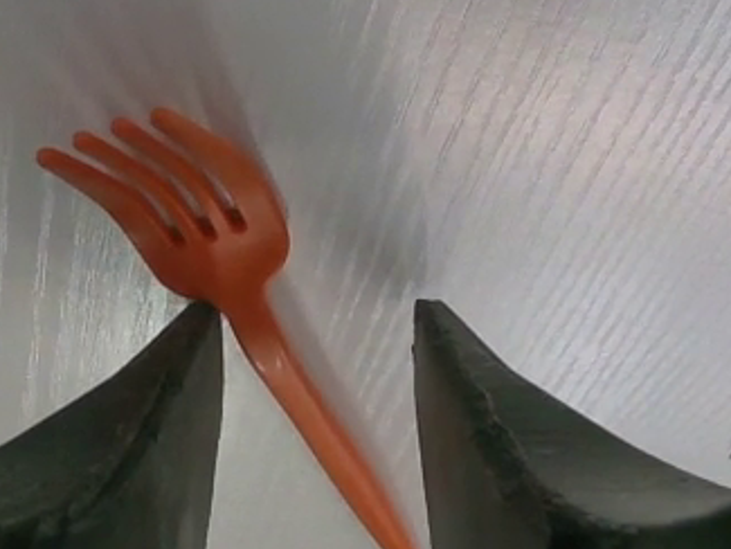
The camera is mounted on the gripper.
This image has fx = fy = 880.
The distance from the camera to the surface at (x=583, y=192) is 14.4 cm.
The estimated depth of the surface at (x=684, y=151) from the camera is 14.1 cm.
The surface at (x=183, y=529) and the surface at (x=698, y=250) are 10.4 cm apart.
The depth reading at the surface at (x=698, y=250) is 16.0 cm.
